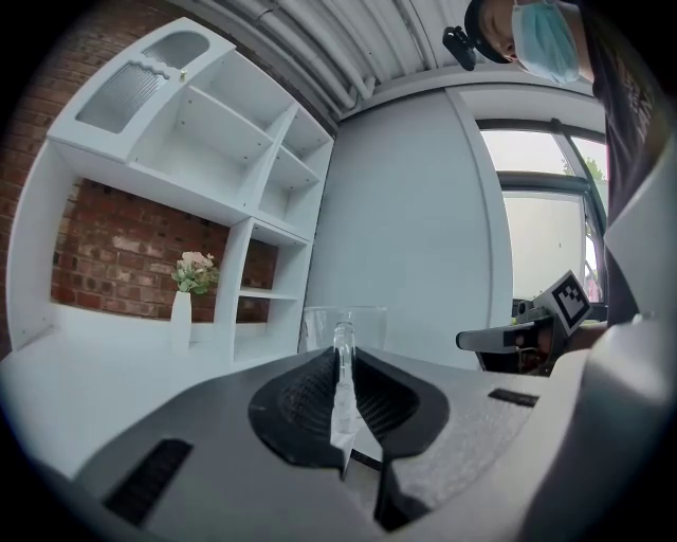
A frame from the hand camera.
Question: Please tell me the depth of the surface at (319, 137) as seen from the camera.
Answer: About 76.5 centimetres.

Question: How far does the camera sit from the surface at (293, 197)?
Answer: Looks like 84.6 centimetres.

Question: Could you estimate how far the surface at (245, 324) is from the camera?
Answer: The surface at (245, 324) sits about 68.4 centimetres away.

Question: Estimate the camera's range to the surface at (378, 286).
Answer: The camera is 83.0 centimetres from the surface at (378, 286).

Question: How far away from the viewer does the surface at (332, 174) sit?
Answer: Maybe 122.7 centimetres.

